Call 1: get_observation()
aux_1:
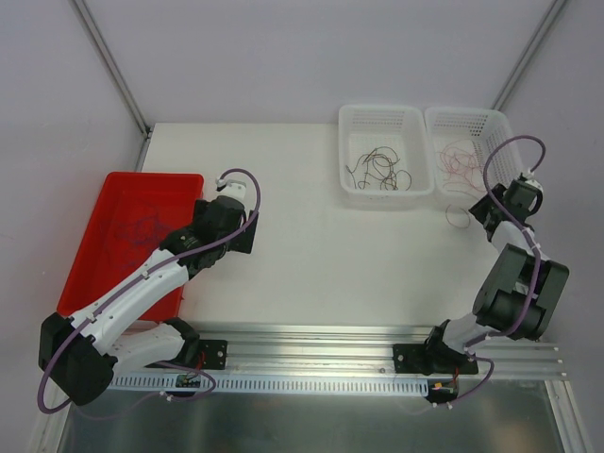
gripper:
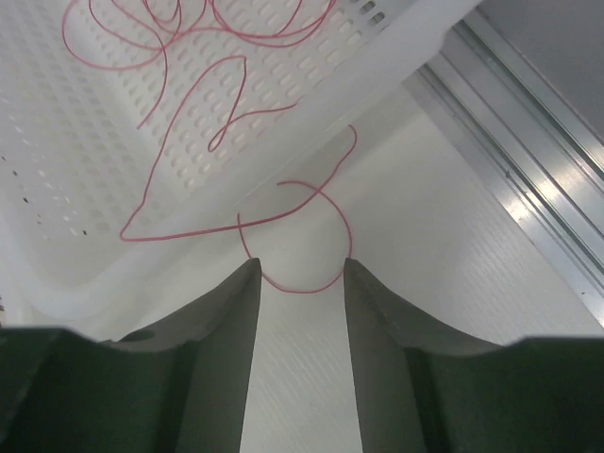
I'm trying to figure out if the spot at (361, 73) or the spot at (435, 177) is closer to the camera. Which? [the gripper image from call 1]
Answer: spot at (361, 73)
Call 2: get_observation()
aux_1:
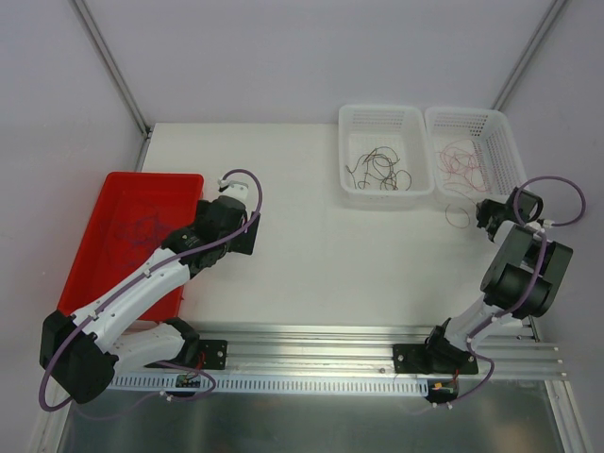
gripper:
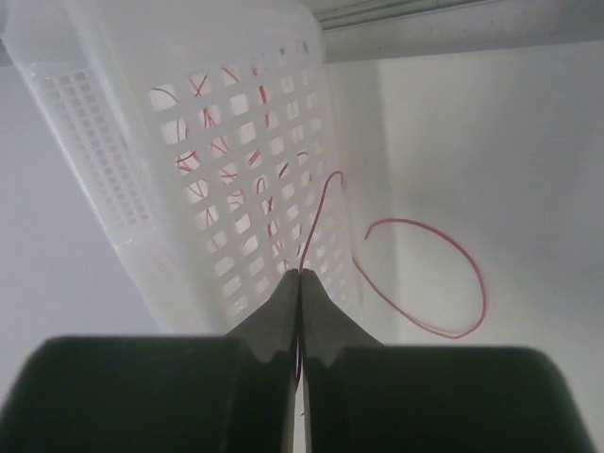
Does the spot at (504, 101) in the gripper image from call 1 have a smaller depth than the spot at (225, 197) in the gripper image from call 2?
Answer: No
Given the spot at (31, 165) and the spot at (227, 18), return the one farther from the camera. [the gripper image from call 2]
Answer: spot at (31, 165)
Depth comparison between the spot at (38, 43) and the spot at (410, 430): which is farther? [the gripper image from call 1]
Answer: spot at (38, 43)
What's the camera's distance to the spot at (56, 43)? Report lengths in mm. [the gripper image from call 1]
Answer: 268
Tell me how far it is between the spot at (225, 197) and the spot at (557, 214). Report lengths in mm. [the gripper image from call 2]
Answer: 116
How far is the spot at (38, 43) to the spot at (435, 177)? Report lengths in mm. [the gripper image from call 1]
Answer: 284
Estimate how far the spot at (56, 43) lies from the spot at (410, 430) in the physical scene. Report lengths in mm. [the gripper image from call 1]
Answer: 334
